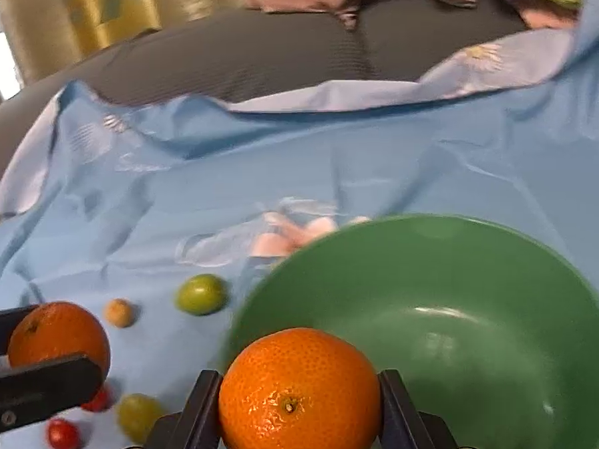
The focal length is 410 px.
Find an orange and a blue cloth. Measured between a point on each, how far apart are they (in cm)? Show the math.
Orange: pixel (300, 395), depth: about 9.5 cm
Blue cloth: pixel (593, 158), depth: about 42.2 cm
Gap across the image: about 42.3 cm
Depth gap = 42.2 - 9.5 = 32.7 cm
Total distance = sqrt(gap across the image^2 + depth gap^2) = sqrt(42.3^2 + 32.7^2) = 53.5 cm
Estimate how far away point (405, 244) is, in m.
0.272
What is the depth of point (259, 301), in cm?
23.9
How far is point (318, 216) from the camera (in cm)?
39.9
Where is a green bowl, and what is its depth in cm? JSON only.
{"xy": [497, 339], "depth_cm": 25.5}
